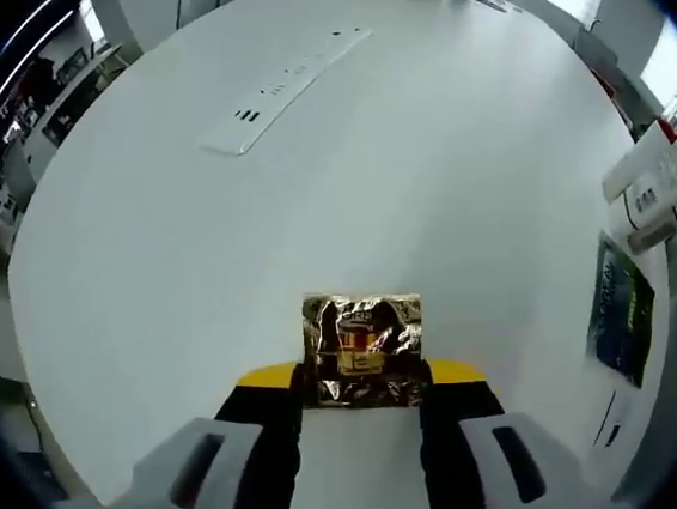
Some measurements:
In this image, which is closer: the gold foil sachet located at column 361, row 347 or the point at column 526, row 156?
the gold foil sachet located at column 361, row 347
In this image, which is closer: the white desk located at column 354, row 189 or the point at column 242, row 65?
the white desk located at column 354, row 189
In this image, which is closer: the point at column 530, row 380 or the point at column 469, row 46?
the point at column 530, row 380
